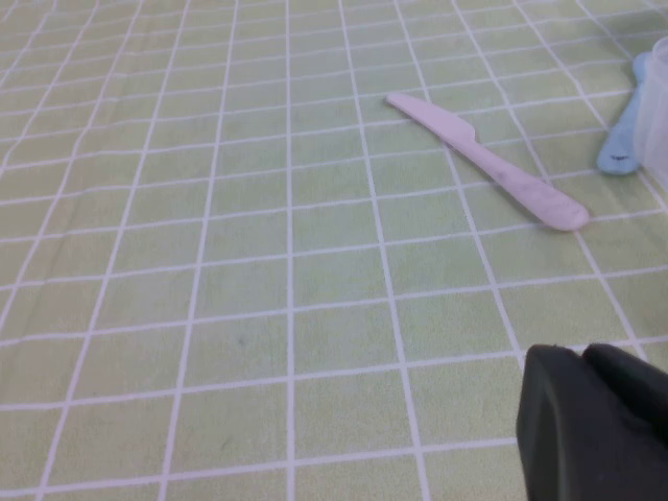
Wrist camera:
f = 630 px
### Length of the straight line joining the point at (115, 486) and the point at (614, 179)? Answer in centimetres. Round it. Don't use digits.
twenty-eight centimetres

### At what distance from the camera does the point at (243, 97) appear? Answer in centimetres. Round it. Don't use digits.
forty-five centimetres

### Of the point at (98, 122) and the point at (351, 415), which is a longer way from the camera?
the point at (98, 122)

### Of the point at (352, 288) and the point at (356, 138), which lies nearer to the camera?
the point at (352, 288)

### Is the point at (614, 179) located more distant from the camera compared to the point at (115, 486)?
yes

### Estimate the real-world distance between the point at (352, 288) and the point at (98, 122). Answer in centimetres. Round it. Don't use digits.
twenty-five centimetres

